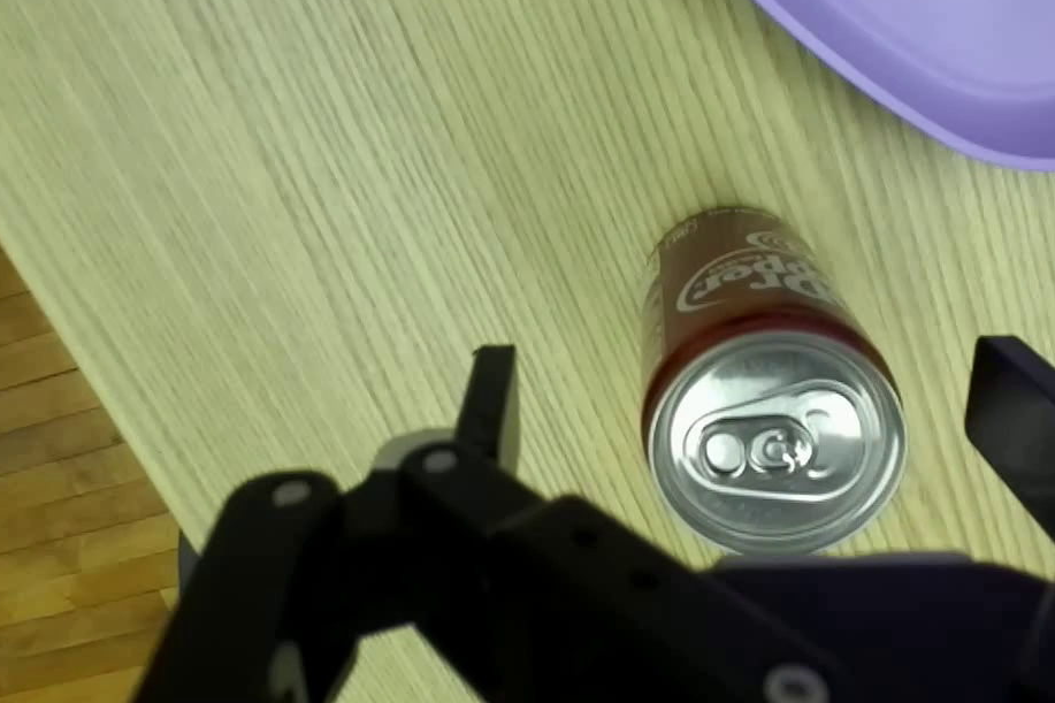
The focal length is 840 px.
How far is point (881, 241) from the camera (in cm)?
26.8
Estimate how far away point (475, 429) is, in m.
0.126
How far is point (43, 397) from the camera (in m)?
1.146
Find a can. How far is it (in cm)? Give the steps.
Pixel: (770, 413)
Opposite edges: (649, 380), (893, 380)
Span in pixels = 893 - 649 = 244 px
Physical span: about 5.0 cm
Depth = focal length * physical span / span in pixels = 840 * 5.0 / 244 = 17.2 cm
